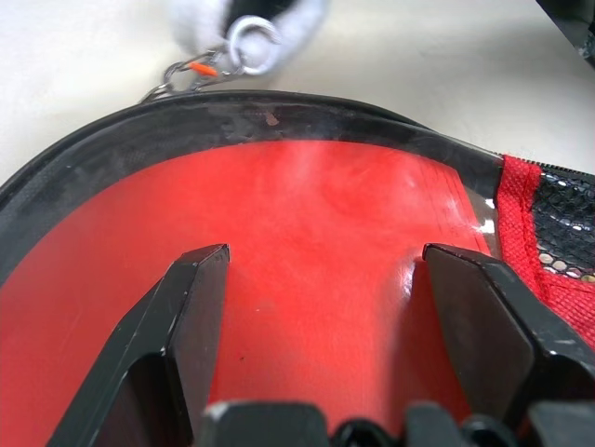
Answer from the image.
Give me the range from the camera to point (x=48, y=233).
Approx. 115 millimetres

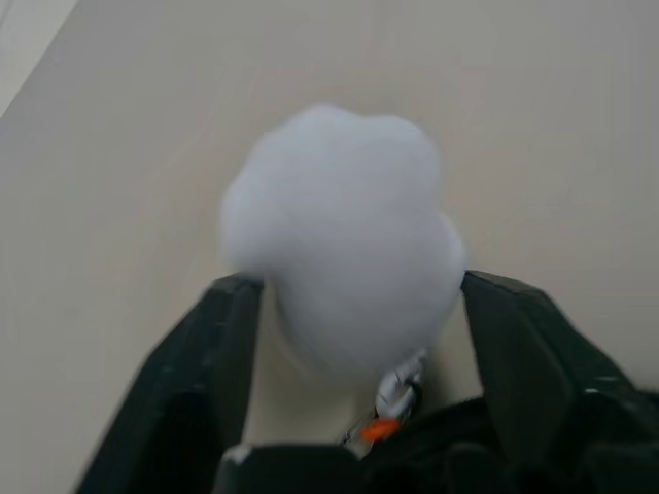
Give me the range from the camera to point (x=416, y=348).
Approx. 99 millimetres

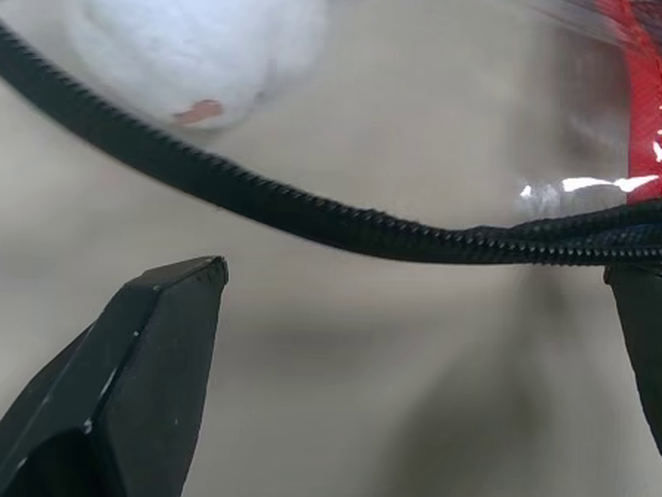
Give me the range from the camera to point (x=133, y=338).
Approx. 70 millimetres

